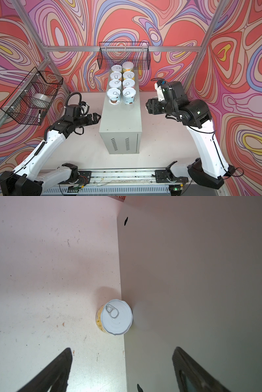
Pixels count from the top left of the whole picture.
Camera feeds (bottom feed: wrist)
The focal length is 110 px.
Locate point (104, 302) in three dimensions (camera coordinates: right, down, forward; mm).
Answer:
(-72, 22, 297)

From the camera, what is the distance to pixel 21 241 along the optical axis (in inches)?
9.21

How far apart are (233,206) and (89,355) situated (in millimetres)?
320

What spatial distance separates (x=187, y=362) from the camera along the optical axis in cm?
8.0

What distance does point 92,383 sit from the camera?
24.6 centimetres

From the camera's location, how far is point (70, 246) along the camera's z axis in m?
0.28

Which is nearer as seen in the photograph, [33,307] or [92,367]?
[33,307]

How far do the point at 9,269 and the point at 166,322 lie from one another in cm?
33.0

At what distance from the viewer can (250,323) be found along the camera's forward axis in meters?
0.10

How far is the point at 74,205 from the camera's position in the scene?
315mm

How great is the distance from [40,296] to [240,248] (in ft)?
1.07

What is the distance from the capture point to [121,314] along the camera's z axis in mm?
249

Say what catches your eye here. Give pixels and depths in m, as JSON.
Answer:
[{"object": "yellow tin", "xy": [116, 317], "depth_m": 0.241}]

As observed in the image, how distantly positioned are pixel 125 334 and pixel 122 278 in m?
0.15

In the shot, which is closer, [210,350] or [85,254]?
[210,350]

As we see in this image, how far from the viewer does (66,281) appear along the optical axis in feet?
0.86

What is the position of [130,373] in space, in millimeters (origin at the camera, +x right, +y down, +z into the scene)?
(-2, 177, 266)

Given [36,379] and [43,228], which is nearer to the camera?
[36,379]
